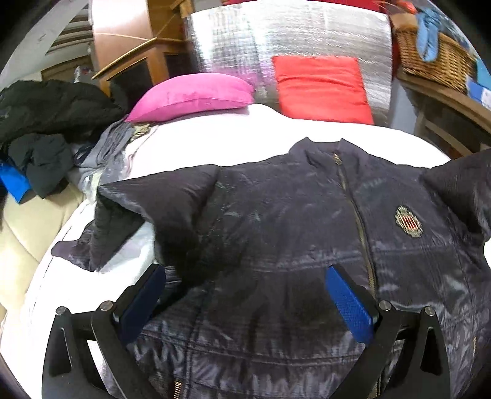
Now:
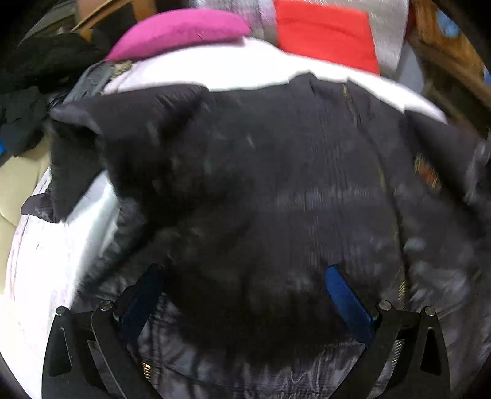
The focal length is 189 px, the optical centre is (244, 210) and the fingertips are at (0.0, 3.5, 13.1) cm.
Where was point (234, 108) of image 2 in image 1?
[243, 185]
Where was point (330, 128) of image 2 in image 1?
[321, 196]
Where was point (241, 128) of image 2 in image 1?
[249, 203]
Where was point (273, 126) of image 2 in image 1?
[274, 200]
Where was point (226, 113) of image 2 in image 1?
[237, 191]
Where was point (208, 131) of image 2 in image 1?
[223, 209]
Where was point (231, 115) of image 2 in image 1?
[240, 192]
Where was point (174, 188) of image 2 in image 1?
[201, 258]
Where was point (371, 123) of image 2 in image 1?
[359, 183]
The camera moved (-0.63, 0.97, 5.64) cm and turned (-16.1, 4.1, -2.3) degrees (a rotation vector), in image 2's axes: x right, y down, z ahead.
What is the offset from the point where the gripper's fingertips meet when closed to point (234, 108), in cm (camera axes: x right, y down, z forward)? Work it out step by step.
In image 1: (243, 185)
Lens distortion: too large to triangulate
Depth by eye: about 21.4 cm
Right of the camera: about -1.3 cm
Down from the camera: about -13.0 cm
From the fingertips = (right, down, depth) - fingertips = (-1.3, -13.0, 21.4) - (0.0, 3.5, 13.1) = (-1.3, -16.5, 8.3) cm
Would closing now pinch that exact spot? no
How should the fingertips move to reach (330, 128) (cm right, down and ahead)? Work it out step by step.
In image 1: (321, 196)
Lens distortion: too large to triangulate
Depth by eye: about 18.5 cm
Right of the camera: about 9.9 cm
Down from the camera: about -9.4 cm
From the fingertips = (right, down, depth) - fingertips = (9.9, -9.4, 18.5) - (0.0, 3.5, 13.1) = (9.9, -12.9, 5.4) cm
Would closing now pinch that exact spot? no
